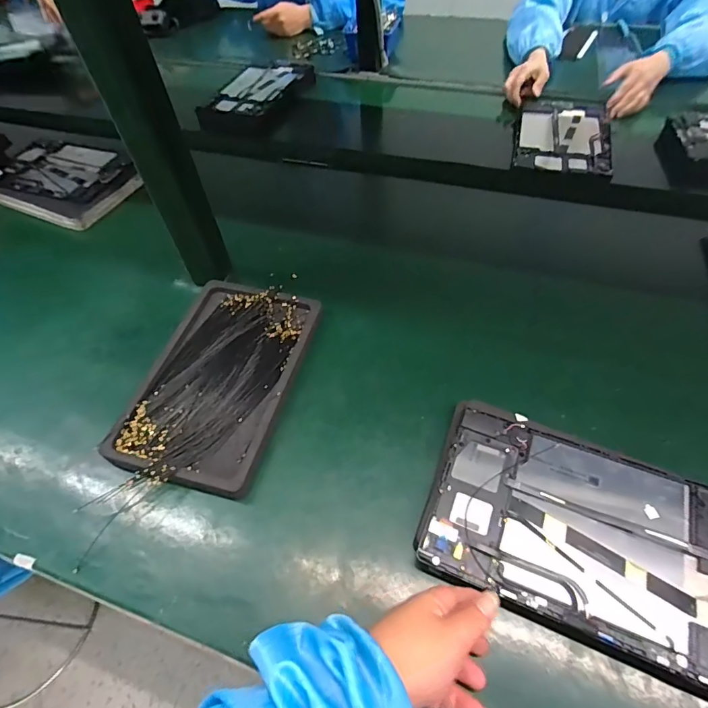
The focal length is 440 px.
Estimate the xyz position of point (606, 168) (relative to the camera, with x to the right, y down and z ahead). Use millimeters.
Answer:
(414, -304, 713)

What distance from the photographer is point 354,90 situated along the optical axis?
990 millimetres

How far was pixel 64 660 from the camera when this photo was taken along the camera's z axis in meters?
0.994

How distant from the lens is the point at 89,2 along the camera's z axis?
1.072ft

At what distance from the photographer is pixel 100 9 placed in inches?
13.06

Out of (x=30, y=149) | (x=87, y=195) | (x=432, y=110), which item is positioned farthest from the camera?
(x=432, y=110)

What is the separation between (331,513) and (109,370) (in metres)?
0.325

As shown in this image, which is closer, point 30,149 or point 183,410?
point 183,410

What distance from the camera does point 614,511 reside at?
0.366 m

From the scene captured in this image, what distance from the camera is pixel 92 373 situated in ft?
1.727

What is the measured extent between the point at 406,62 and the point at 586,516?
1.684 m

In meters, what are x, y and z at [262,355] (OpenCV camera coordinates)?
(-0.106, 0.001, 0.505)

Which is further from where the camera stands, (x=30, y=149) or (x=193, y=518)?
(x=30, y=149)

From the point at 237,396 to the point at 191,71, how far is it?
1343 millimetres

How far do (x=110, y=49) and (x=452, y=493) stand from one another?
1.534 ft

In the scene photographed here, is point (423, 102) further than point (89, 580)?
Yes

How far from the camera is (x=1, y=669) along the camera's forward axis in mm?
986

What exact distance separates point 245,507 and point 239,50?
4.672 feet

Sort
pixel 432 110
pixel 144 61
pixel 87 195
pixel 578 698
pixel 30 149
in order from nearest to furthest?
pixel 578 698 < pixel 144 61 < pixel 87 195 < pixel 30 149 < pixel 432 110

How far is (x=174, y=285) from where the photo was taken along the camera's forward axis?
23.67 inches

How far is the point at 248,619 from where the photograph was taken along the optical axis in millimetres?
351

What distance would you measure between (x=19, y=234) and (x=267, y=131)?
47.3cm

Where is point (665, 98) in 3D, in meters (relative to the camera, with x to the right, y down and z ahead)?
(0.707, -0.580, 0.989)
